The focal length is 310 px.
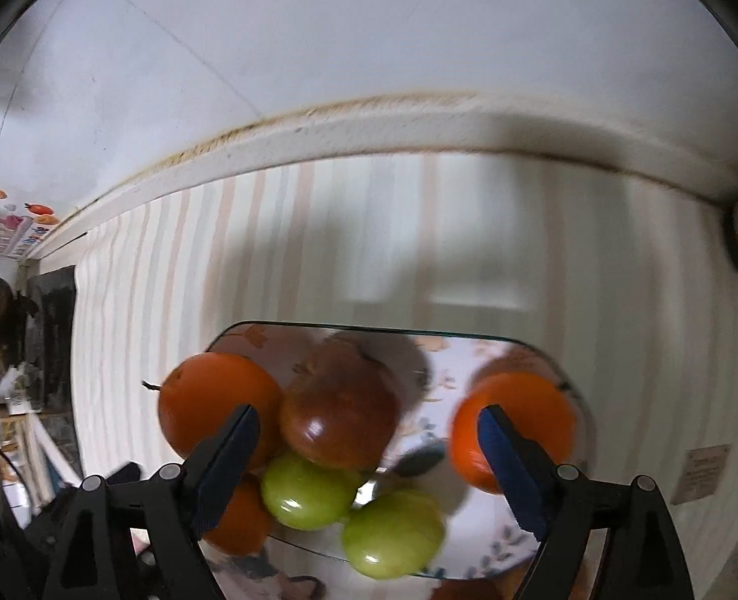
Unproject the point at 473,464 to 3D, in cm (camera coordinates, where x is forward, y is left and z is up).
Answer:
(11.8, -4.7, -7.2)

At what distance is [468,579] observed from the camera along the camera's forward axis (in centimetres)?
12.5

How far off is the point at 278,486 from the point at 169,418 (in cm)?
7.1

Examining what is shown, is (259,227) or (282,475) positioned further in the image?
(259,227)

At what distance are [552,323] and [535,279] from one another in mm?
28

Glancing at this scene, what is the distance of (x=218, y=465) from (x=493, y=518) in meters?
0.17

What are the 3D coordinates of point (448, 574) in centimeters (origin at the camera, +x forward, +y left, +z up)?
(13.2, -5.1, -17.0)

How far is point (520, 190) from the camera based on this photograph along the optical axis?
0.17 meters

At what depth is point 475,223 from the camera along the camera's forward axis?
0.594 feet

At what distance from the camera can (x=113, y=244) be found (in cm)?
30.5

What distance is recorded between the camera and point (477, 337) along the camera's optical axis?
152 mm

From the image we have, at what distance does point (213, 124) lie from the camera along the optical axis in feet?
0.60

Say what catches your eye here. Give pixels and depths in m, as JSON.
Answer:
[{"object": "big orange", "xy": [210, 400], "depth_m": 0.139}, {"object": "green apples", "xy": [310, 492], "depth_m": 0.135}, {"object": "brownish-red apple", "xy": [342, 415], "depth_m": 0.121}]

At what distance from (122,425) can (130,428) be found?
2.1 centimetres

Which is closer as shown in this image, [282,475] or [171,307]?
[282,475]

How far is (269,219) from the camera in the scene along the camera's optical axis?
8.86 inches

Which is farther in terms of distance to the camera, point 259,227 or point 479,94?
point 259,227

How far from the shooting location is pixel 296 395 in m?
0.13
